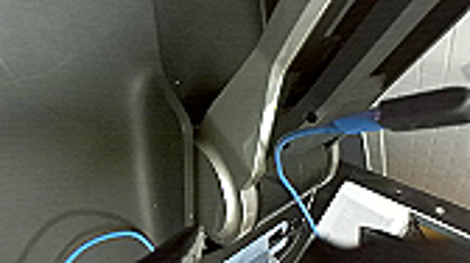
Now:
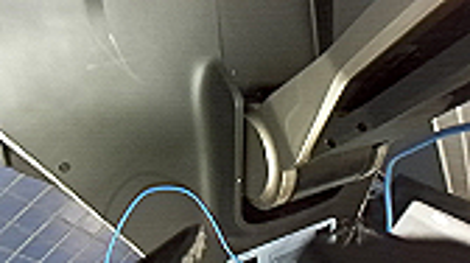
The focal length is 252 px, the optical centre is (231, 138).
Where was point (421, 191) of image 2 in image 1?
[350, 171]
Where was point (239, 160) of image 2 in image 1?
[190, 191]
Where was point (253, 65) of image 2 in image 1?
[199, 71]
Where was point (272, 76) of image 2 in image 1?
[221, 82]
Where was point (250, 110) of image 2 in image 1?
[201, 133]
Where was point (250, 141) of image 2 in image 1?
[201, 170]
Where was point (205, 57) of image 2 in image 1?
[140, 67]
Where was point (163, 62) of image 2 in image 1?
[82, 78]
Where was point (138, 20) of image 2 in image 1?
[36, 19]
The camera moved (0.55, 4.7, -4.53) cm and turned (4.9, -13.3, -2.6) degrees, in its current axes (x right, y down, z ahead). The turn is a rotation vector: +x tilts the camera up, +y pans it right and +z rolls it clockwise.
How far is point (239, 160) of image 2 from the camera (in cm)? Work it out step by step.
In image 1: (190, 191)
Lens distortion: small
With the camera's turn undone = (190, 191) rotated by (-4.9, 13.3, 2.6) degrees = (246, 213)
Disparity in y = 213 - 160 = 53 px
Pixels from centre = 213 - 138 = 75 px
Depth = (focal length · move down - pixels from centre · move ahead) / disparity = (252 · 4.7 - 75 · (-4.53)) / 53 = (1184.4 - (-339.75)) / 53 = 1524.15 / 53 = 28.8 cm
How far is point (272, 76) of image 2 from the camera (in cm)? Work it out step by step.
In image 1: (221, 82)
Lens distortion: small
With the camera's turn undone = (221, 82) rotated by (-4.9, 13.3, 2.6) degrees = (282, 104)
Disparity in y = 104 - 76 = 28 px
Pixels from centre = 104 - 138 = -34 px
Depth = (focal length · move down - pixels from centre · move ahead) / disparity = (252 · 4.7 - (-34) · (-4.53)) / 28 = (1184.4 - 154.02) / 28 = 1030.38 / 28 = 36.8 cm
